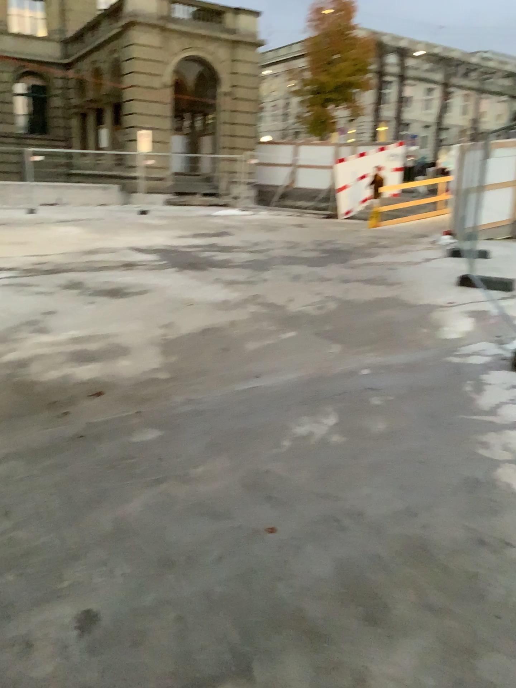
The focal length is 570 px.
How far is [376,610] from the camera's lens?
78.7 inches

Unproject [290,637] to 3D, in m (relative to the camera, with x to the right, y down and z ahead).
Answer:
(0.11, 0.99, 1.89)

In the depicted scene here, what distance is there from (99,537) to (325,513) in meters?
0.99

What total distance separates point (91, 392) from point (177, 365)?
0.79 m

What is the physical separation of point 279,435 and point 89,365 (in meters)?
1.88

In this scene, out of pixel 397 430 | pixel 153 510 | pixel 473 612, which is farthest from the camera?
pixel 397 430

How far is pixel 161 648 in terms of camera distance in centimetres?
184

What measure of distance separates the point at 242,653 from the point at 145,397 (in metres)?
2.27

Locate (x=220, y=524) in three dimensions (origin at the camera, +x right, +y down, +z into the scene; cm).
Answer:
(-16, 82, 249)

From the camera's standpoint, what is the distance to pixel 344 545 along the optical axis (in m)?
2.36

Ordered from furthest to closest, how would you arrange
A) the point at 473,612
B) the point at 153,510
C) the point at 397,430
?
the point at 397,430, the point at 153,510, the point at 473,612

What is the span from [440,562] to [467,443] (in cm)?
117

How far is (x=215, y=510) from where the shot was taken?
8.52 feet

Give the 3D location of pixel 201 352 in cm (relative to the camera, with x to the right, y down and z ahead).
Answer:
(-47, 13, 488)

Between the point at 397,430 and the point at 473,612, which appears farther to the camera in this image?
the point at 397,430

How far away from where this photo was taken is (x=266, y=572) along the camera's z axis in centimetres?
219

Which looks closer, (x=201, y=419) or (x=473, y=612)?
(x=473, y=612)

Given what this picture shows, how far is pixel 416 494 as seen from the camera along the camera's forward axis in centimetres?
274

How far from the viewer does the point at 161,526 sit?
97.2 inches

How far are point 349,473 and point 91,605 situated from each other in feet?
4.69

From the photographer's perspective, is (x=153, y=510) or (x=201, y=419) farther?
(x=201, y=419)

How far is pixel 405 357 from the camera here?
188 inches

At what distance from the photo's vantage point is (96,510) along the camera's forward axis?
2.58 meters
